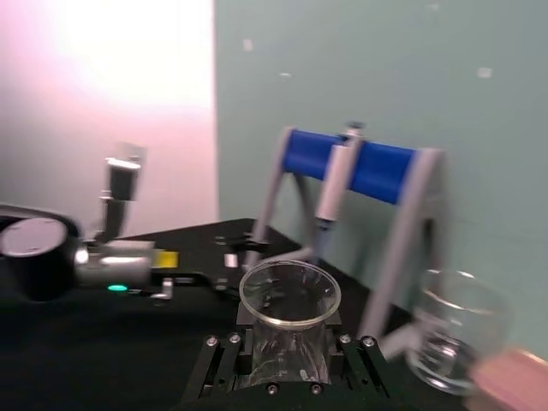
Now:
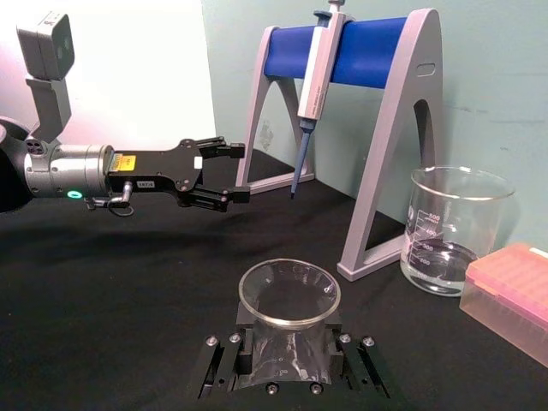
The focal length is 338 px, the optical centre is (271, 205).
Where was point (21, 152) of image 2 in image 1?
[74, 249]
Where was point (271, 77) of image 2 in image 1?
[289, 171]
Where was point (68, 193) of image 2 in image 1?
[113, 287]
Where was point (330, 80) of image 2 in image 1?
[348, 189]
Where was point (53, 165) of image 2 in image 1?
[104, 262]
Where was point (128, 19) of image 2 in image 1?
[149, 95]
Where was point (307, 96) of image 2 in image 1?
[328, 199]
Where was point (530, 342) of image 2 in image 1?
out of view
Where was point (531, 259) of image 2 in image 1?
[531, 367]
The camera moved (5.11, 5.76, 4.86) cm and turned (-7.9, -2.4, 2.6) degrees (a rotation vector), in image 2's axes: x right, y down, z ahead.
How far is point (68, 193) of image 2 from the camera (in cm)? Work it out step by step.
Match in image 1: (113, 287)
Lens distortion: small
With the camera's turn undone = (113, 287) rotated by (7.9, 2.4, -2.6) degrees = (136, 244)
Parallax in x = 136 - 68 = 68 px
Pixels from centre = 136 - 271 = -135 px
Depth = (focal length × move right - pixels from centre × move ahead) / parallax = (338 × 5.11 - (-135) × 4.86) / 68 = (1727.18 - (-656.1)) / 68 = 2383.28 / 68 = 35.0 cm
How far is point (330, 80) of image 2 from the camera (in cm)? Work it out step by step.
Match in image 1: (348, 189)
Lens distortion: small
With the camera's turn undone = (348, 189) rotated by (7.9, 2.4, -2.6) degrees = (363, 137)
Parallax in y = 137 - 80 = 57 px
Pixels from centre = 137 - 205 = -68 px
Depth = (focal length × move down - pixels from centre × move ahead) / parallax = (338 × 5.76 - (-68) × 4.86) / 57 = (1946.88 - (-330.48)) / 57 = 2277.36 / 57 = 40.0 cm
